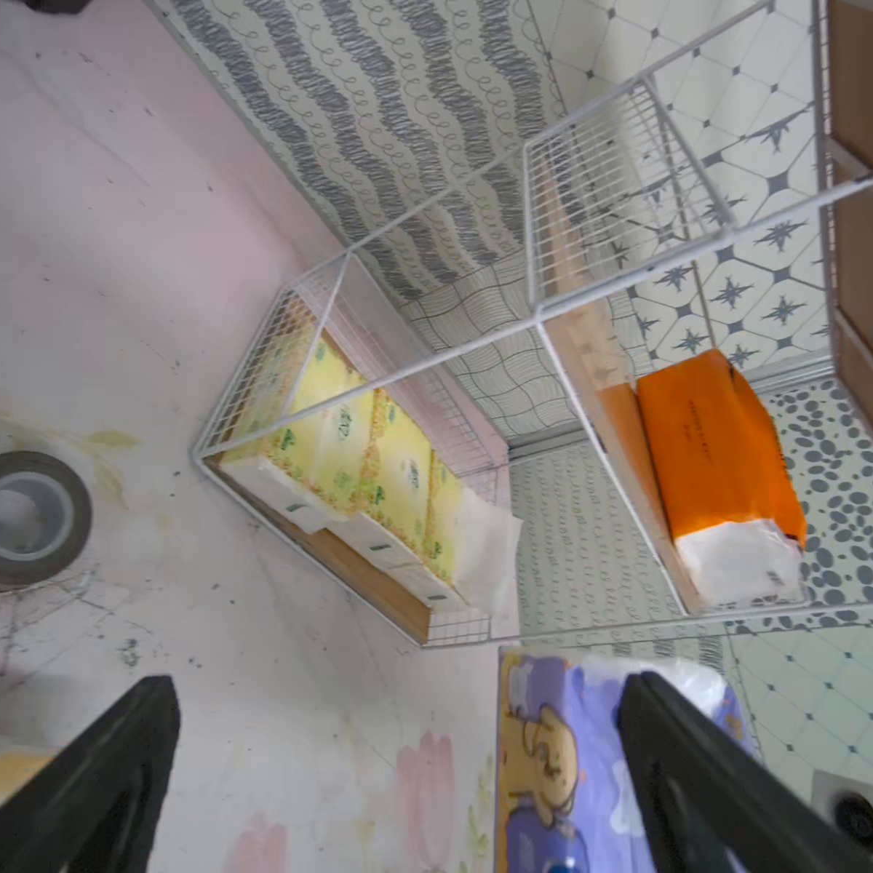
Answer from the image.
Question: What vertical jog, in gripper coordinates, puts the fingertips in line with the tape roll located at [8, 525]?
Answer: Down 4.6 cm.

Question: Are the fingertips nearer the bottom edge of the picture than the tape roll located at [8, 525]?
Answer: Yes.

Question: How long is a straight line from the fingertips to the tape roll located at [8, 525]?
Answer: 21.0 cm.

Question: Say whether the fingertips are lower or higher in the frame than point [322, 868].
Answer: Higher.

